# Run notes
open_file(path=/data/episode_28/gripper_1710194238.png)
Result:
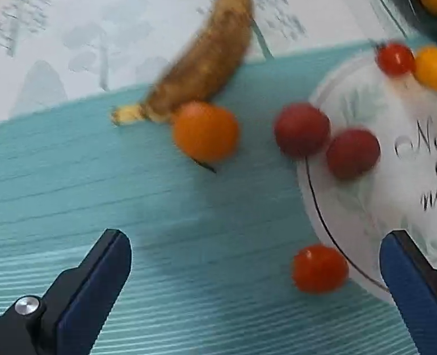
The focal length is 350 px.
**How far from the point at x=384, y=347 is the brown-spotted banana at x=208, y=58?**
My estimate is 214 mm.

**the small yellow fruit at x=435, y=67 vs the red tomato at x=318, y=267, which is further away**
The small yellow fruit is the farther one.

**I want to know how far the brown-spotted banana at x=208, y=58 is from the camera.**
217 mm.

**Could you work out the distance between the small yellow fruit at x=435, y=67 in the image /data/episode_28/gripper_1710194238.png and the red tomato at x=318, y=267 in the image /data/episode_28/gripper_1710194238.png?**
approx 171 mm

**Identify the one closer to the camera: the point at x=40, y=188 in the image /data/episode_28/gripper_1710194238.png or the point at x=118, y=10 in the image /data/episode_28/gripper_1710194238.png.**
That's the point at x=40, y=188 in the image /data/episode_28/gripper_1710194238.png.

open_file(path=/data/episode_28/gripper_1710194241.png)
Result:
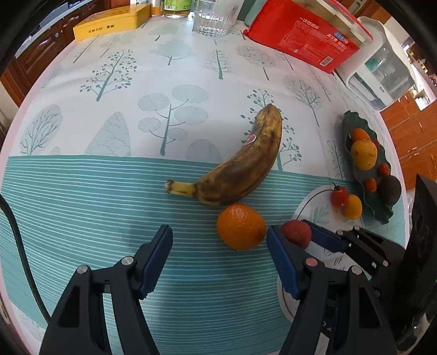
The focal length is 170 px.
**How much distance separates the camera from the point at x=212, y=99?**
Its depth is about 187 mm.

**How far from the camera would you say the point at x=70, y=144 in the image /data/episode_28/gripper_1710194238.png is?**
The depth is 237 mm.

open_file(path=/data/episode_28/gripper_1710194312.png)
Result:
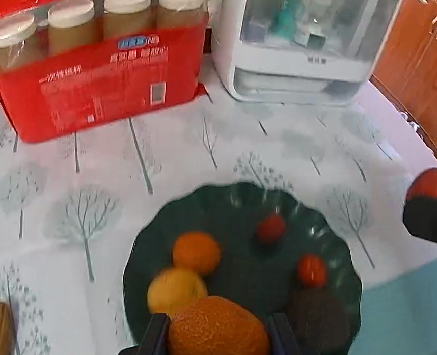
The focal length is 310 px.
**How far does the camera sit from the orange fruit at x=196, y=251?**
287 mm, roughly.

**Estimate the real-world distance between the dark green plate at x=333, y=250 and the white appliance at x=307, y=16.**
Roughly 331 mm.

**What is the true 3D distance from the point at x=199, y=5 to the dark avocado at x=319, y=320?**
Somewhere around 377 mm.

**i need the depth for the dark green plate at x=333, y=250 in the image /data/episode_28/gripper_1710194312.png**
I'd say 323 mm.

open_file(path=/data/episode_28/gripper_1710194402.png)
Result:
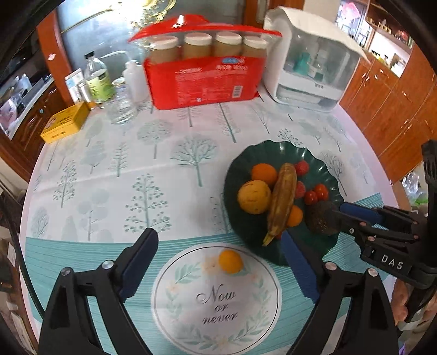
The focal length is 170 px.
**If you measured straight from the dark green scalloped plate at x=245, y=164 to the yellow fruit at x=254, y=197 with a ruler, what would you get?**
I get 86 mm.

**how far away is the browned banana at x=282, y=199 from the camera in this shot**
That's 218 mm.

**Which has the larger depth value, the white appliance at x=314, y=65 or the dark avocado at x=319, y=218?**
The white appliance is the more distant one.

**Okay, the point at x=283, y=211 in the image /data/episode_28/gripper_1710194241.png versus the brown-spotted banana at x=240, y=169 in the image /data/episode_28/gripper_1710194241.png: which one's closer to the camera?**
That's the brown-spotted banana at x=240, y=169 in the image /data/episode_28/gripper_1710194241.png.

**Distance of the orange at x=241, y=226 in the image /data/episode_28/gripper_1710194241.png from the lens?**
The depth is 119 mm.

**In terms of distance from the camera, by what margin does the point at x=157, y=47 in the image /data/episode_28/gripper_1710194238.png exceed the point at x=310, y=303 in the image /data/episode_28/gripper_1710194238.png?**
The point at x=157, y=47 in the image /data/episode_28/gripper_1710194238.png is farther by 73 mm.

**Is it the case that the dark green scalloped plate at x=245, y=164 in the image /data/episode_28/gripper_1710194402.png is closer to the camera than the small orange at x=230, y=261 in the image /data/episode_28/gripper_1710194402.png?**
No

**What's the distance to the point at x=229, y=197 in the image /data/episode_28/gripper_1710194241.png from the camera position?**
134 mm, roughly.

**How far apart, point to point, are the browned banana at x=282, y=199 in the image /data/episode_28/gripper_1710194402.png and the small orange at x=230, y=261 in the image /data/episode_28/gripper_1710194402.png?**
Somewhere around 112 mm.

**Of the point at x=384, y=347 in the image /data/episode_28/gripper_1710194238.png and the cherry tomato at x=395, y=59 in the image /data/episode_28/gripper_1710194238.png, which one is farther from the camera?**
The cherry tomato at x=395, y=59 in the image /data/episode_28/gripper_1710194238.png sits farther back.

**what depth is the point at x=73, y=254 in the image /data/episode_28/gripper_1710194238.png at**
It's 209 mm away.

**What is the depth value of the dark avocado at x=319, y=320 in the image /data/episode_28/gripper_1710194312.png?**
Depth: 240 mm.

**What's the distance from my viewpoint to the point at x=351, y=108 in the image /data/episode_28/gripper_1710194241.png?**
Looks like 305 mm.

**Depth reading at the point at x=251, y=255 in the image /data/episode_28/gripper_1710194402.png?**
Approximately 246 mm.

